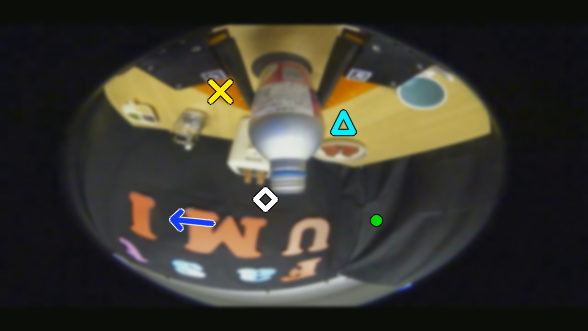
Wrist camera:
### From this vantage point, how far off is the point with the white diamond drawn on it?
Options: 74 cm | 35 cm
74 cm

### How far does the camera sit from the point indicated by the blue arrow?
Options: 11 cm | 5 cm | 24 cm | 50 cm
50 cm

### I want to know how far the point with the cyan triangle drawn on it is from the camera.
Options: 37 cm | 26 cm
37 cm

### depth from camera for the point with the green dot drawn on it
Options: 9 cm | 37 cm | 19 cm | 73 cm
73 cm

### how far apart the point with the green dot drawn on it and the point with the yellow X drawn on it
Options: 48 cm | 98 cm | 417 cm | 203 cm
98 cm

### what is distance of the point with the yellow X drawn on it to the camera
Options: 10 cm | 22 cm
10 cm

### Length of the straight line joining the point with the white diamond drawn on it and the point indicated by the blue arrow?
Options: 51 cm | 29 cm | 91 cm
51 cm

